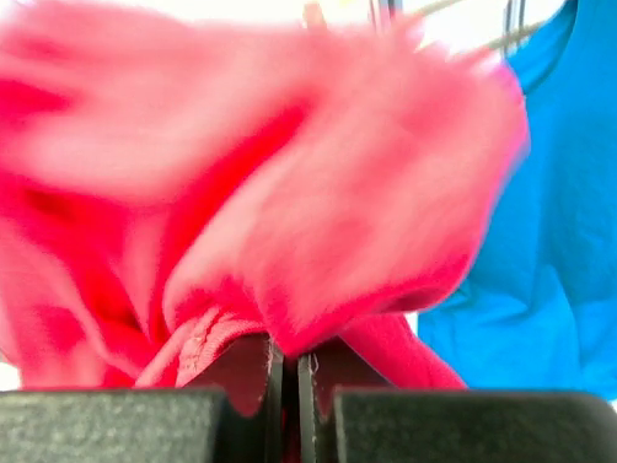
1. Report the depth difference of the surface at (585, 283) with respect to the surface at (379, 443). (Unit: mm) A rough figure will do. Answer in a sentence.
The range offset of the surface at (585, 283) beyond the surface at (379, 443) is 591 mm.
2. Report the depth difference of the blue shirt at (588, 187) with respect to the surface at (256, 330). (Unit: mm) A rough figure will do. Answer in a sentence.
The range offset of the blue shirt at (588, 187) beyond the surface at (256, 330) is 444 mm.
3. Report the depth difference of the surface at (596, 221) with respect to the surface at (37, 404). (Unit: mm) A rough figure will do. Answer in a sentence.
The range offset of the surface at (596, 221) beyond the surface at (37, 404) is 537 mm.
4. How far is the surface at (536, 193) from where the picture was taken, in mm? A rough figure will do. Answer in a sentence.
The scene depth at the surface at (536, 193) is 555 mm.
